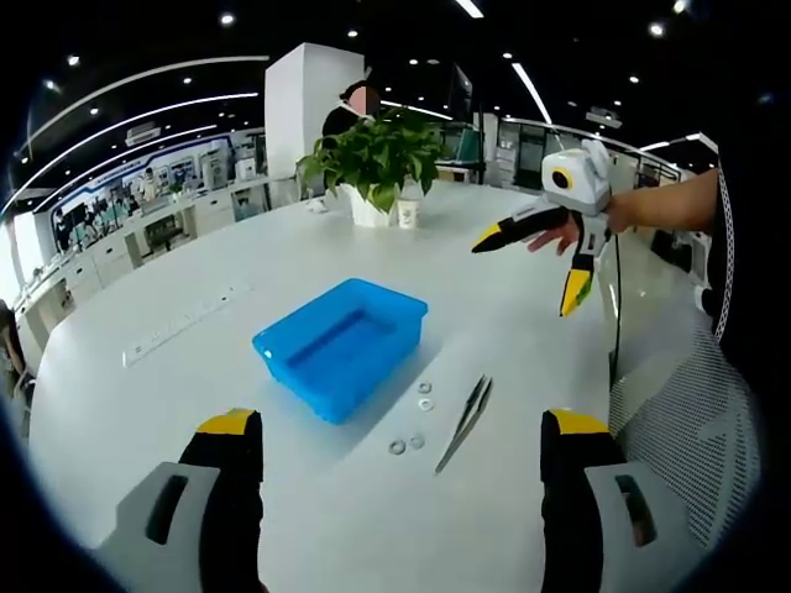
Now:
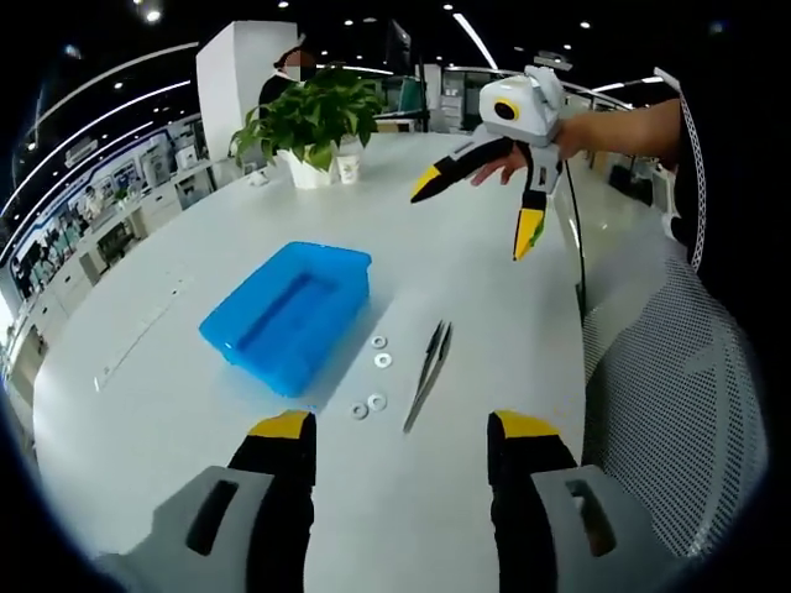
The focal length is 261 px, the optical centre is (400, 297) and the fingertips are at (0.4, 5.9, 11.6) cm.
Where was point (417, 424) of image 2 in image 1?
[450, 466]
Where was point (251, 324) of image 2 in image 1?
[302, 347]
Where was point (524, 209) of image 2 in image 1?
[573, 270]
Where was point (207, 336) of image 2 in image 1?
[258, 349]
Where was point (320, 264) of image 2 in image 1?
[377, 305]
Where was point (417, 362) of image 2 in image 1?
[457, 410]
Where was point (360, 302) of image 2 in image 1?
[410, 347]
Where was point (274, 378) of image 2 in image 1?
[319, 402]
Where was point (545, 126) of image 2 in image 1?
[594, 195]
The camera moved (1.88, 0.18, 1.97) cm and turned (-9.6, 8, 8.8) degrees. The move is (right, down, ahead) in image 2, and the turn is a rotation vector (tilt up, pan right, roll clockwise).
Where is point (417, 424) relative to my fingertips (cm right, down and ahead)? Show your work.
Match in image 1: (450, 466)
Lens distortion: too large to triangulate
Estimated depth ~ 19.1 cm
Right of the camera ~ 1.4 cm
Down from the camera ~ 10.1 cm
Offset = (right, down, depth) - fingertips = (1.4, 10.1, 19.1) - (0.4, 5.9, 11.6) = (1.0, 4.2, 7.5) cm
If I closed now, would that point be between the fingertips? no
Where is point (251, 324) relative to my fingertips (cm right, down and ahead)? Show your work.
Match in image 1: (302, 347)
Lens distortion: too large to triangulate
Estimated depth ~ 26.5 cm
Right of the camera ~ -17.1 cm
Down from the camera ~ 3.0 cm
Offset = (right, down, depth) - fingertips = (-17.1, 3.0, 26.5) - (0.4, 5.9, 11.6) = (-17.5, -2.9, 14.9) cm
If I closed now, would that point be between the fingertips? no
